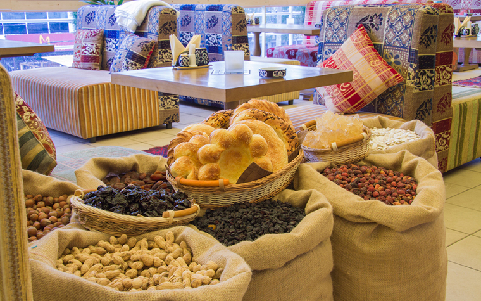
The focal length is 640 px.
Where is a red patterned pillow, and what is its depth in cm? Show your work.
Location: (362, 75)
Opposite edges: (339, 111), (372, 43)
Span in pixels = sqrt((372 - 339)^2 + (111 - 43)^2) = 76 px
True span: about 41.4 cm
Distance from the camera = focal length * true span / span in pixels = 640 * 41.4 / 76 = 348.6 cm
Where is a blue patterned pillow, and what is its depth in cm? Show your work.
Location: (133, 54)
Opposite edges: (110, 70), (154, 40)
Span in pixels = sqrt((154 - 110)^2 + (70 - 40)^2) = 53 px
True span: about 38.7 cm
Distance from the camera = focal length * true span / span in pixels = 640 * 38.7 / 53 = 467.3 cm
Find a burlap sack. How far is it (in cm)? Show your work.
Location: (116, 166)
Opposite edges: (75, 176), (166, 159)
Span in pixels = sqrt((166 - 75)^2 + (176 - 159)^2) = 93 px
True span: about 34.7 cm
Distance from the camera = focal length * true span / span in pixels = 640 * 34.7 / 93 = 238.8 cm
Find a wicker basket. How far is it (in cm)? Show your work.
Location: (243, 189)
Opposite edges: (176, 190), (292, 177)
Span in pixels = sqrt((292 - 176)^2 + (190 - 177)^2) = 117 px
True span: about 38.2 cm
Distance from the camera = focal length * true span / span in pixels = 640 * 38.2 / 117 = 209.0 cm
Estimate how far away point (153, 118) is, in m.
4.893
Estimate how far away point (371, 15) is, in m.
3.542
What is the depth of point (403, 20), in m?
3.329
